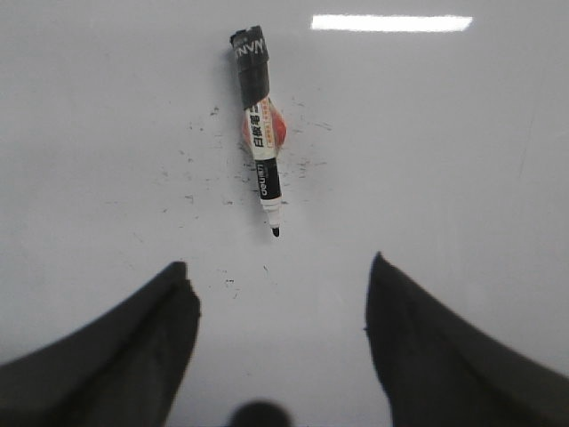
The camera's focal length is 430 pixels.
Operator: How far back from the lens is the black-and-white marker located at x=259, y=124?
Options: 186 mm | 126 mm | 275 mm
Robot: 275 mm
Operator: How far from the camera would you say the spot at x=451, y=277 is?
Options: 345 mm | 1653 mm | 3621 mm | 755 mm
Robot: 345 mm
Operator: How far off is the spot at x=66, y=273 from whoever took this picture?
Options: 165 mm | 39 mm | 80 mm | 339 mm
Robot: 339 mm
